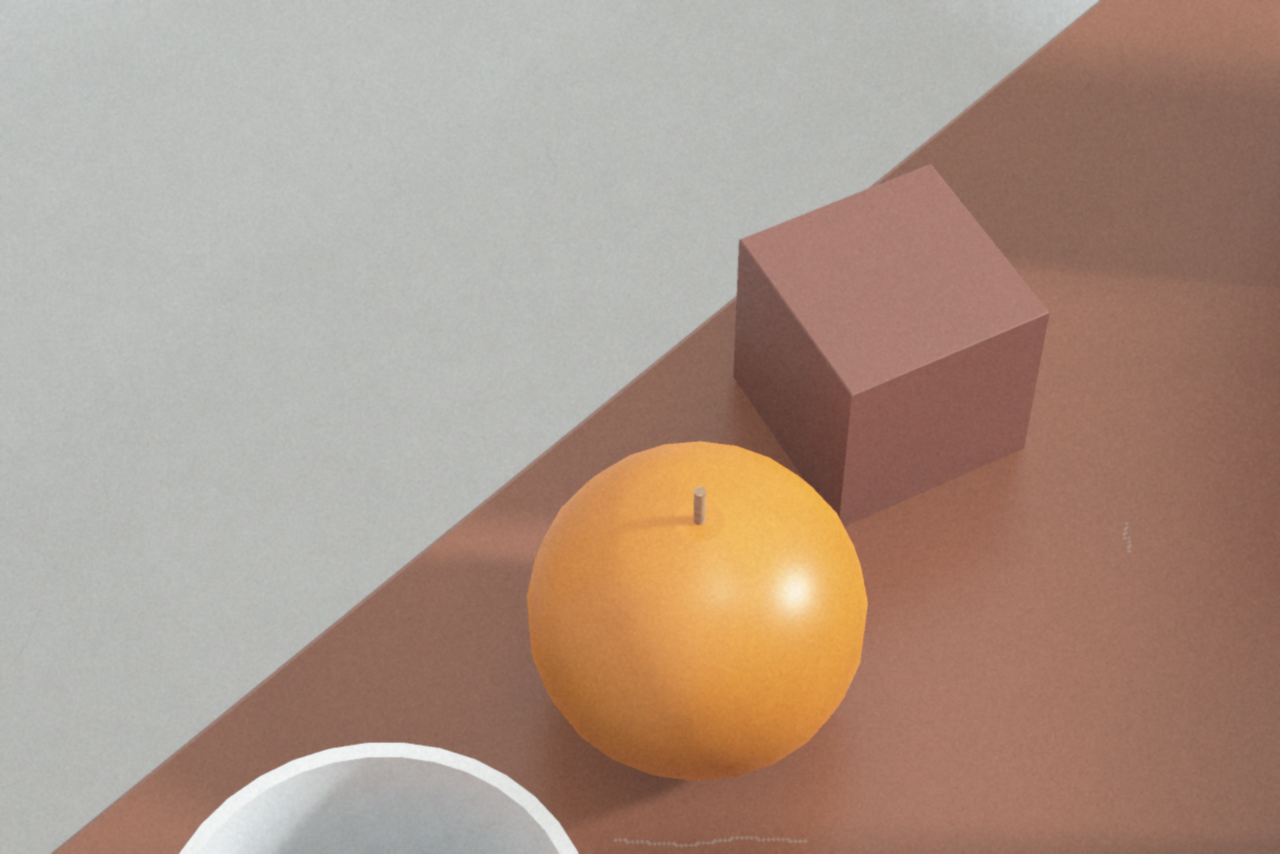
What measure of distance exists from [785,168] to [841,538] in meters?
1.131

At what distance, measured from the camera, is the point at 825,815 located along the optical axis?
22.84 inches

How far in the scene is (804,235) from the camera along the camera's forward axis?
0.613 metres

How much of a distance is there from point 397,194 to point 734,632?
115.4cm

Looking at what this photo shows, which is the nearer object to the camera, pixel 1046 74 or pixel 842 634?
pixel 842 634

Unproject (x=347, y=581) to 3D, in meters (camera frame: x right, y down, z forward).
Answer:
(-0.164, 0.086, 1.486)

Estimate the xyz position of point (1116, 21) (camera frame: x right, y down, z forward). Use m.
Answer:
(0.131, -0.111, 0.729)

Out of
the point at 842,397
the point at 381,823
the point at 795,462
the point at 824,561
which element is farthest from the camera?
the point at 795,462

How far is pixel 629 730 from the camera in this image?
54.8 cm

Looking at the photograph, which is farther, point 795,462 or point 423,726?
point 795,462

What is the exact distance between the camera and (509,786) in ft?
1.614

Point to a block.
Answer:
[886,343]

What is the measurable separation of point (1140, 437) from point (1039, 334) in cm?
5.4

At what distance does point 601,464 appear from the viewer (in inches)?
25.12

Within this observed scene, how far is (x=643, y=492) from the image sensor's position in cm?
55.2

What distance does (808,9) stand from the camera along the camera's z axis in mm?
1762

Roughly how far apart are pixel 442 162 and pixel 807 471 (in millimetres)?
1076

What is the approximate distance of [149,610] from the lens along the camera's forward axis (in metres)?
1.474
